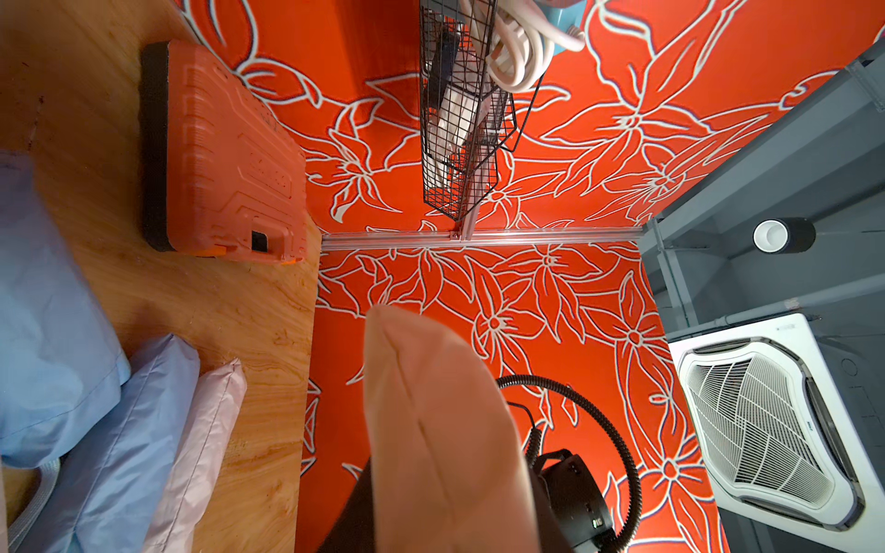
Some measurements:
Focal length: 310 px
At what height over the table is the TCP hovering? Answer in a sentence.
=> I'd estimate 26.4 cm.
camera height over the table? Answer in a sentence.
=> It's 25.8 cm up.
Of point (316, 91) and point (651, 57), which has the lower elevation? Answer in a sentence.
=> Point (316, 91) is lower.
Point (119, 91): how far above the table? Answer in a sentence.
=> It's 0.0 cm up.
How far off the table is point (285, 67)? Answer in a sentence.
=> It's 7.4 cm up.
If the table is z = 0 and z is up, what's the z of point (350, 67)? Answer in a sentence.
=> It's 16.6 cm up.
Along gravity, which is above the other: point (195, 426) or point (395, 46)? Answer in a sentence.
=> It's point (395, 46).
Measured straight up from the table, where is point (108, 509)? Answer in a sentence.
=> Its height is 4.5 cm.
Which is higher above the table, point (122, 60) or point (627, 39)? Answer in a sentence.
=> It's point (627, 39).
